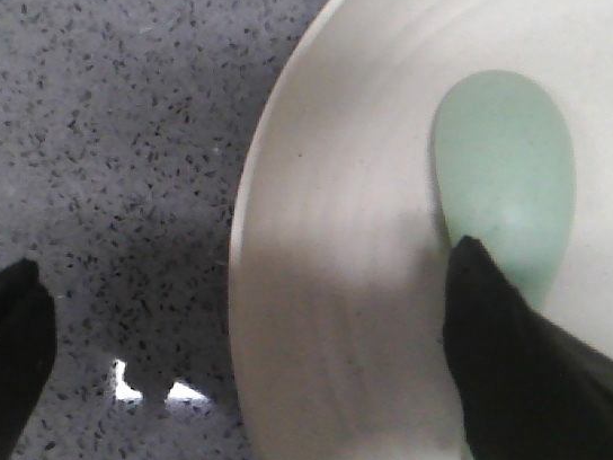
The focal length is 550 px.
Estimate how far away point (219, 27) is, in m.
0.172
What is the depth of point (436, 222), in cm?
15.6
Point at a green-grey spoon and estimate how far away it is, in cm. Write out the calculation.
Position in the image: (505, 183)
Endpoints: (437, 190), (575, 190)
Apparent span = 575 − 437 = 138 px
Physical span ≈ 3.7 cm
Depth = focal length × physical span / apparent span = 550 × 3.7 / 138 = 14.7 cm
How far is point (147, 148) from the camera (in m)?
0.168
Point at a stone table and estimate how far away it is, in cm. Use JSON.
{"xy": [71, 109], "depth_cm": 17.1}
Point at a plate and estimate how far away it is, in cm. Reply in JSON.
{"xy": [353, 280], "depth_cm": 15.2}
